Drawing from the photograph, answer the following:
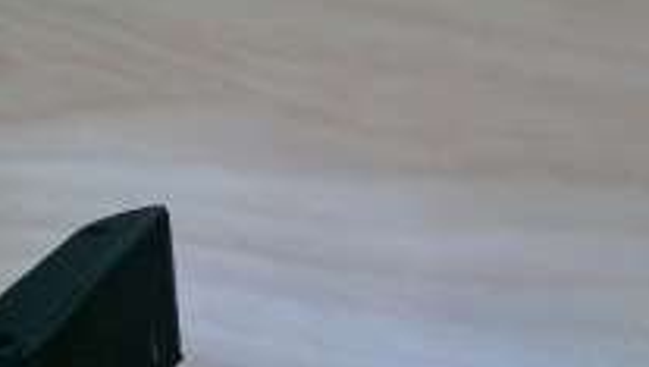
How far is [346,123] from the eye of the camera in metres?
0.183

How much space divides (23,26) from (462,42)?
0.128m

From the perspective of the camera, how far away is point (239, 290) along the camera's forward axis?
6.05 inches

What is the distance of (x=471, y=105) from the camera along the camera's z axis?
0.187 meters

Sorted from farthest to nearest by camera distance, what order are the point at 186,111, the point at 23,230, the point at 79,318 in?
the point at 186,111, the point at 23,230, the point at 79,318

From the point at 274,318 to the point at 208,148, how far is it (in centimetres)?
5.1

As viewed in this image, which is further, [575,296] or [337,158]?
[337,158]

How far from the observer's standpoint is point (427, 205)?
0.167 metres

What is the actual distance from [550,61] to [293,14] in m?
0.078

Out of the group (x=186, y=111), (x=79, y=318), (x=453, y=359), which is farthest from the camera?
(x=186, y=111)

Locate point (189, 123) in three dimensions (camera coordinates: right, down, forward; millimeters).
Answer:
(-35, -16, 183)

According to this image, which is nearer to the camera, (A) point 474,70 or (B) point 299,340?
(B) point 299,340

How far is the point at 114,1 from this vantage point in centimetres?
21.2

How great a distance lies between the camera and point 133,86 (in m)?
0.191

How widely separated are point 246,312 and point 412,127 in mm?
67

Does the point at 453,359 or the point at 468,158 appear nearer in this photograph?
the point at 453,359

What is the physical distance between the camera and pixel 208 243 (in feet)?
0.529

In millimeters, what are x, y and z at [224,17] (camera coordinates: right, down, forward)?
(-29, -50, 208)

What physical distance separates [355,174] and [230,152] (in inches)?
1.28

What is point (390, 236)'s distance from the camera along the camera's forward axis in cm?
16.2

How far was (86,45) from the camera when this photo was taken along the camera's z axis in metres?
0.200

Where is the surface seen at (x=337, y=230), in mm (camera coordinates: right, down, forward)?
(3, 11, 163)

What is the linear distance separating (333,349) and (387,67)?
8.6cm
